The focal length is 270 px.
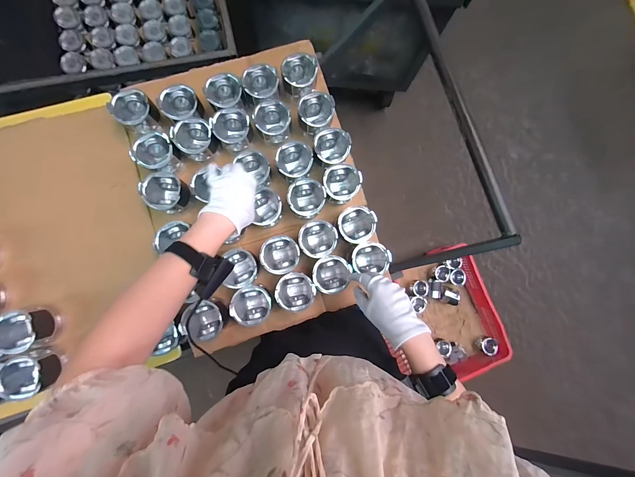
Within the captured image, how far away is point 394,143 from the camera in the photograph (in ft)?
5.09

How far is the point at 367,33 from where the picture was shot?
100.4cm

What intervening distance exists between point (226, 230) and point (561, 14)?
6.992 feet

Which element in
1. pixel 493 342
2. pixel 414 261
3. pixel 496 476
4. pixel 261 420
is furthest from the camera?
pixel 493 342

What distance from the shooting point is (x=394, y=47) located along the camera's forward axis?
1048 mm

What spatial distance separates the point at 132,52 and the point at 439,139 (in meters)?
1.50

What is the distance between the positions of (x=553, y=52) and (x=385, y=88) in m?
0.97

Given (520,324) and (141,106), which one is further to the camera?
(520,324)

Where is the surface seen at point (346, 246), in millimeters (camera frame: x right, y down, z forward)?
(71, 19, 651)

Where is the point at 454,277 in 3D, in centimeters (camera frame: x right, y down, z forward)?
(70.2, 19.7, 137.7)

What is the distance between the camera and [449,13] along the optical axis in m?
0.89

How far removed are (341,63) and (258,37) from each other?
0.35 m

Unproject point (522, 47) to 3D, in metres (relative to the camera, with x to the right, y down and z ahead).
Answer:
(1.208, -1.124, 1.585)

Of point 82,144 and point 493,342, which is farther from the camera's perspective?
point 493,342

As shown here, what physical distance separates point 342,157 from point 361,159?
3.399 ft

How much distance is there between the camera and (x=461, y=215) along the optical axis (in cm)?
151.1

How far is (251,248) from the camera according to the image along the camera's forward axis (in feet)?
2.06

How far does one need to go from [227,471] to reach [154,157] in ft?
2.04

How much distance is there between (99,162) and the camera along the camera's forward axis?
64.1 centimetres

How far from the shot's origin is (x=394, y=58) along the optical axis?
1105mm

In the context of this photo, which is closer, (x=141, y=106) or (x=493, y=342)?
(x=141, y=106)

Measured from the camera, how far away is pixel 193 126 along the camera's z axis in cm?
60.3

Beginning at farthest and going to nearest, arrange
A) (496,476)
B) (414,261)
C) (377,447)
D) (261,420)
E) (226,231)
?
(414,261)
(226,231)
(261,420)
(377,447)
(496,476)
